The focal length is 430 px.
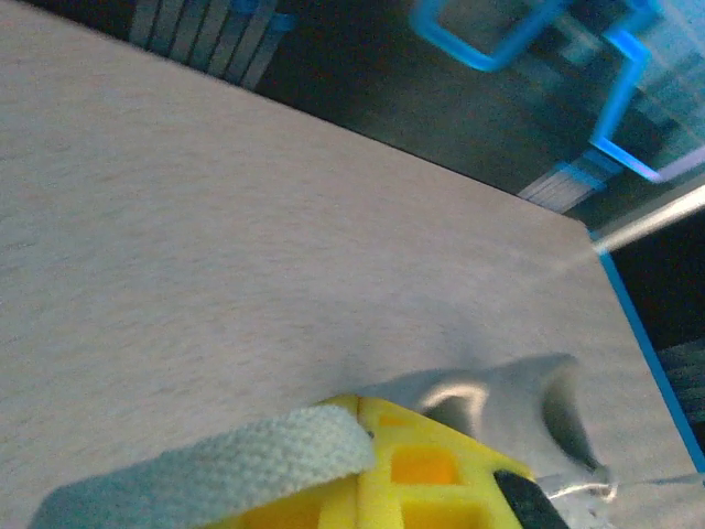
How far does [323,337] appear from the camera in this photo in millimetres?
375

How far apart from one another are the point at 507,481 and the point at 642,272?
0.96 metres

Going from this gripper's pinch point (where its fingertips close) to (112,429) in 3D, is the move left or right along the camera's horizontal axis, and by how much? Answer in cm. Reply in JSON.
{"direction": "left", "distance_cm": 14.6}

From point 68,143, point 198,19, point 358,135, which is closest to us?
point 68,143

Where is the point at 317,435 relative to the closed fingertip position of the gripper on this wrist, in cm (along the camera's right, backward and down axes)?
(-0.7, 2.1, -0.5)

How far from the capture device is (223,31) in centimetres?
40.7

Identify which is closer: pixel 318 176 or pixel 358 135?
pixel 318 176

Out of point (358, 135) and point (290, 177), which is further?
point (358, 135)

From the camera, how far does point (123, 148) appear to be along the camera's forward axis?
346mm

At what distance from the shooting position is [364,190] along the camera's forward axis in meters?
0.50

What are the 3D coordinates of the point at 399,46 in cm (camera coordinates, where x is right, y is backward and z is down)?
(5.0, -45.3, -23.0)

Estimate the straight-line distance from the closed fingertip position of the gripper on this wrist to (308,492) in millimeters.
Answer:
35

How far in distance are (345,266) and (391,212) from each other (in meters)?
0.12

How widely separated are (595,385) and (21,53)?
2.433ft

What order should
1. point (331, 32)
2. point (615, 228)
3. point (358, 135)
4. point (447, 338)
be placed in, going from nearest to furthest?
point (331, 32) < point (447, 338) < point (358, 135) < point (615, 228)

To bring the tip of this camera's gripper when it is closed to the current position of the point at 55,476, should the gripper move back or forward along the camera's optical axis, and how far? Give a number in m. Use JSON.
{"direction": "forward", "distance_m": 0.139}

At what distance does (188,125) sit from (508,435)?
0.40 meters

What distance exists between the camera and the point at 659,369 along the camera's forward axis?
0.78 m

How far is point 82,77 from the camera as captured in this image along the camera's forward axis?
0.35 meters

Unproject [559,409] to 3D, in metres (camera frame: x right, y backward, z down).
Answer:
(0.187, -0.385, 0.132)

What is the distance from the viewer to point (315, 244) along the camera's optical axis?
1.378 ft

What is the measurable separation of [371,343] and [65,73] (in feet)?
1.14

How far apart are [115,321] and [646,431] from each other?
0.71 metres

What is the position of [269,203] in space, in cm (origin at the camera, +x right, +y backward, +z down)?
(-7.9, -40.9, -5.8)

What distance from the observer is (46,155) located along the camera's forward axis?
0.31m

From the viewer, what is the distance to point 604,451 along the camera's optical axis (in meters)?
0.54

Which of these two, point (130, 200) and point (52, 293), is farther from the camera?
point (130, 200)
